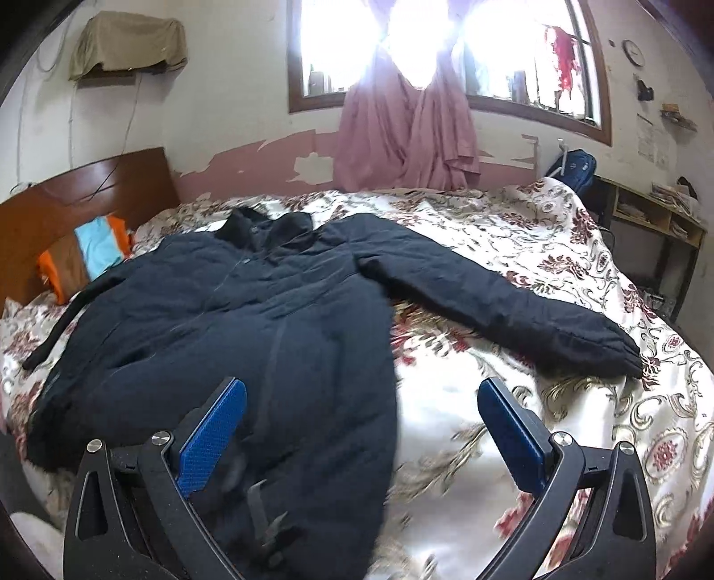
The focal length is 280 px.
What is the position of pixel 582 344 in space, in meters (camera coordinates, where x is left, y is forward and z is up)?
(-0.290, 0.270, -0.058)

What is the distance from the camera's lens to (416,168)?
1146 millimetres

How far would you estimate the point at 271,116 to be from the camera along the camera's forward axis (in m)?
1.174

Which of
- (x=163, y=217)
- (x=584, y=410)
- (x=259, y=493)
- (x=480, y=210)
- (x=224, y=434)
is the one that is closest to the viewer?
(x=224, y=434)

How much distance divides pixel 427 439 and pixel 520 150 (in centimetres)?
137.7

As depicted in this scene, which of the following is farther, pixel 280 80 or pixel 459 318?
pixel 280 80

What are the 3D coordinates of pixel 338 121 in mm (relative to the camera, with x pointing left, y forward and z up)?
(106, 1151, 880)

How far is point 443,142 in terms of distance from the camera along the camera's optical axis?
41.13 inches

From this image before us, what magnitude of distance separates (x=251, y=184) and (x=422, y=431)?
1.558 m

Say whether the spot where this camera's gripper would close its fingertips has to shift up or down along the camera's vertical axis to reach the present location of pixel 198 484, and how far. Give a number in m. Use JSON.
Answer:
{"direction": "down", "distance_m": 0.022}

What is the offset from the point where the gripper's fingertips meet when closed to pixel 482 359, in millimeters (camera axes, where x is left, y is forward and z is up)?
(-141, 165, -33)

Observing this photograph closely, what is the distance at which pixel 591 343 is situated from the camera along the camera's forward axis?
267 millimetres

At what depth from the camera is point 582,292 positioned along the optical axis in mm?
496

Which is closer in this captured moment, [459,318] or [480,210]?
[459,318]

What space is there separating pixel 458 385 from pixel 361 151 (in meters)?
1.227

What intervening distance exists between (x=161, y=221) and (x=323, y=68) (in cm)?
119.9

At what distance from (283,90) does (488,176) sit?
113.2cm

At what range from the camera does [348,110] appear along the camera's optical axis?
3.598ft

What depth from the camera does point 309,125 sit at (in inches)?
46.45

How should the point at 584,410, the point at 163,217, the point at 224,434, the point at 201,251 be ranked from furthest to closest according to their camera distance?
the point at 163,217
the point at 201,251
the point at 584,410
the point at 224,434

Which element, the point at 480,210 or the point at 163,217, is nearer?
the point at 480,210

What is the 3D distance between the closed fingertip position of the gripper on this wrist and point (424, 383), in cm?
14.3

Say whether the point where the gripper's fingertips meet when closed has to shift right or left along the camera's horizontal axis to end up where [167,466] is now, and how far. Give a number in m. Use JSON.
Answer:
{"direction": "left", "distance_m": 0.054}

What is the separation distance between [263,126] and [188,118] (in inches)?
23.13

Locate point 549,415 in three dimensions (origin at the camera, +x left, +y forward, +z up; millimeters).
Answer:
(-220, 244, -134)

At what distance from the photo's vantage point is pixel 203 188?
4.695ft

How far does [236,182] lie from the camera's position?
4.562ft
